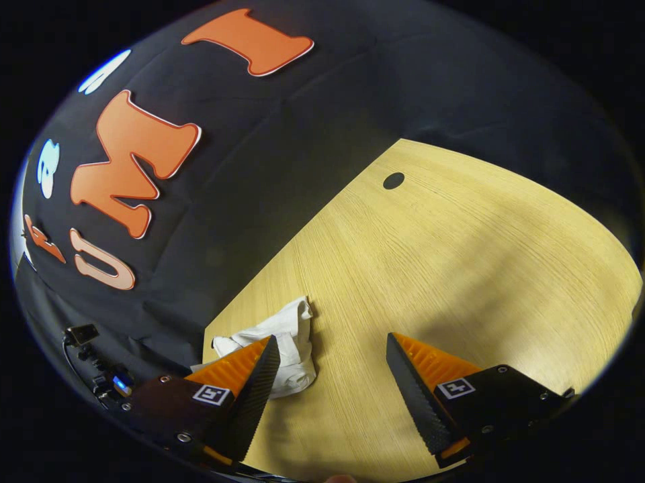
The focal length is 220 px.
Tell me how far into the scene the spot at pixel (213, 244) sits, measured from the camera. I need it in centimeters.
Maybe 54.6 cm.
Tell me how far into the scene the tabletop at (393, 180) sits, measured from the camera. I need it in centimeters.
Maybe 43.7 cm.
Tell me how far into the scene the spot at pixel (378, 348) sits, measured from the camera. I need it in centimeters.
Maybe 25.6 cm.
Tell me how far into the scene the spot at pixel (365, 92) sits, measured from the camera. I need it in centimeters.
Maybe 38.6 cm.
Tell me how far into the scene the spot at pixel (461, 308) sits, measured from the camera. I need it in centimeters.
Maybe 20.6 cm.
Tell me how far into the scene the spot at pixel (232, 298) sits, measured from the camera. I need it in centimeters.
Maybe 72.9 cm.
